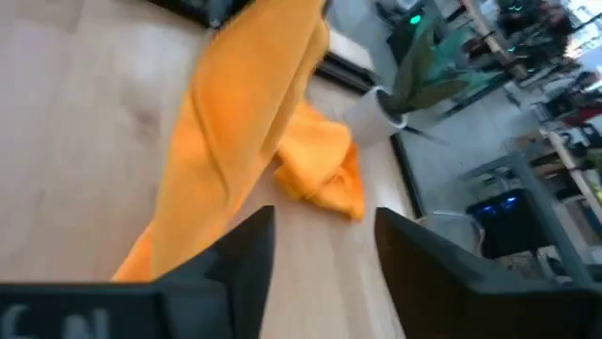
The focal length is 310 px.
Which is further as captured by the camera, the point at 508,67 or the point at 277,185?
the point at 508,67

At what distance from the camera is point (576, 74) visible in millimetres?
3343

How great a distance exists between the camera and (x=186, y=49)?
0.435m

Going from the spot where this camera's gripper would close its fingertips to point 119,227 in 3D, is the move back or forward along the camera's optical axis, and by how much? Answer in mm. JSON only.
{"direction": "forward", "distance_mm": 174}

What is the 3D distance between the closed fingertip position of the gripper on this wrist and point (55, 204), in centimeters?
27.0

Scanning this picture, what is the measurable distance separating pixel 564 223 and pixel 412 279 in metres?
2.729

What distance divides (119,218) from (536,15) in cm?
354.1

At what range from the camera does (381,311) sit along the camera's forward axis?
1.463 feet

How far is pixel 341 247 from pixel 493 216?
94.52 inches

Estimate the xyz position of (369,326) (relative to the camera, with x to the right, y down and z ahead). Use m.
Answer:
(0.093, 0.216, 0.419)

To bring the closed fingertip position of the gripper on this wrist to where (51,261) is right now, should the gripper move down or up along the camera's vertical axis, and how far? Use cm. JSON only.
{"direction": "down", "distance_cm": 5.5}

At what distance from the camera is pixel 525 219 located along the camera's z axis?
2184 millimetres

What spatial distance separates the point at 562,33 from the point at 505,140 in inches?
47.65

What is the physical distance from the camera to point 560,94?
345.5 cm

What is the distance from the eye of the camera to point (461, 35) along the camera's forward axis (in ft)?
1.563

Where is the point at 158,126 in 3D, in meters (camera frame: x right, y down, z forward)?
(-0.168, -0.051, 0.354)

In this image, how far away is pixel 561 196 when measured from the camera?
7.361 ft

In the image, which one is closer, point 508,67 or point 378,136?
point 378,136

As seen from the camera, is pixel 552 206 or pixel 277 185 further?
pixel 552 206

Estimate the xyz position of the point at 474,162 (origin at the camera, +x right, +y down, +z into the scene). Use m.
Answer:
(1.705, -0.076, 2.992)

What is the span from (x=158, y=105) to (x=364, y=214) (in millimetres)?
355

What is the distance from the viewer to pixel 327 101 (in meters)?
0.607

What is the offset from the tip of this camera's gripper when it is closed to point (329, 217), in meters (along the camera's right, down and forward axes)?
(0.032, 0.053, 0.356)

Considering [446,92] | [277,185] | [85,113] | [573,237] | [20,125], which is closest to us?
[20,125]

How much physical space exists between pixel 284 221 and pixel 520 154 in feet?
8.214

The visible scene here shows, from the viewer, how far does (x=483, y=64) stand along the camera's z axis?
2.357 metres

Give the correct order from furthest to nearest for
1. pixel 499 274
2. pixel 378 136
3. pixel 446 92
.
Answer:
pixel 378 136 > pixel 446 92 > pixel 499 274
